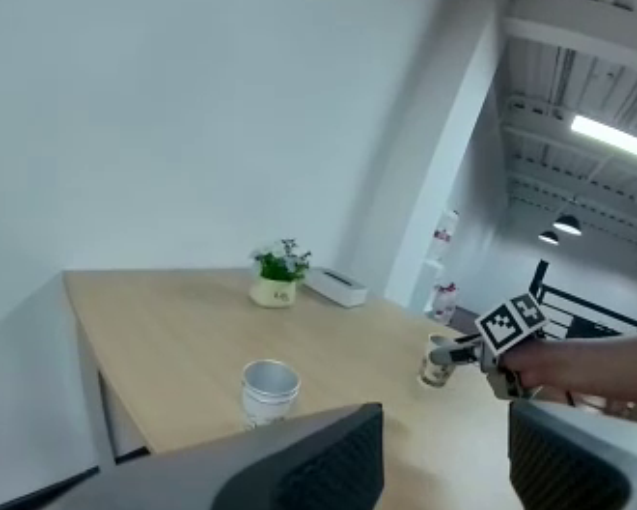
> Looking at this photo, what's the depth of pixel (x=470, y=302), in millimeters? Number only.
4187
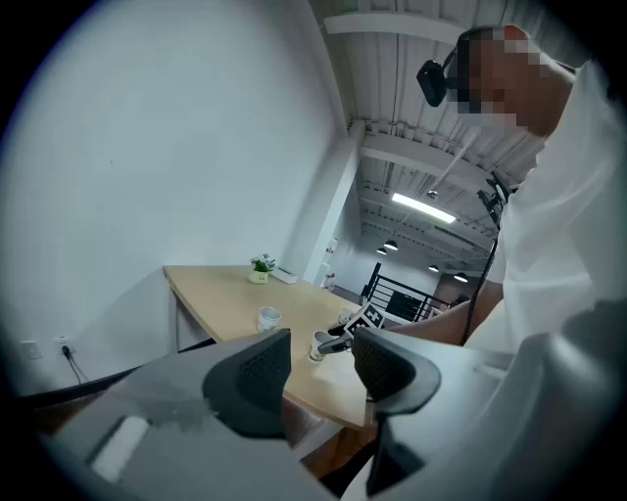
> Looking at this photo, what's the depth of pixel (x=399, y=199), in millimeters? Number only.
2264
